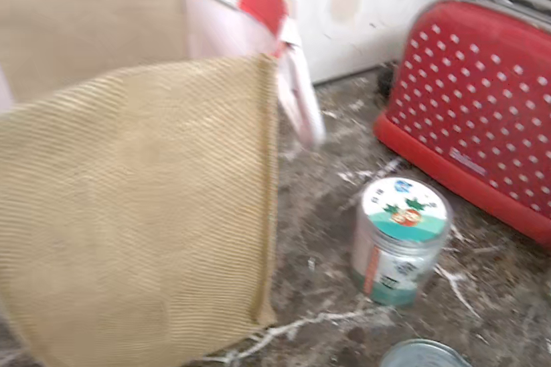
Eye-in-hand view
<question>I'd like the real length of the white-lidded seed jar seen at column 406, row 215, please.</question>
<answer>11.3 centimetres</answer>
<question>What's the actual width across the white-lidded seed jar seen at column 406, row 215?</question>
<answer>7.5 centimetres</answer>
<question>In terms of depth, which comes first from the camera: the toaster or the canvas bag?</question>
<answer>the canvas bag</answer>
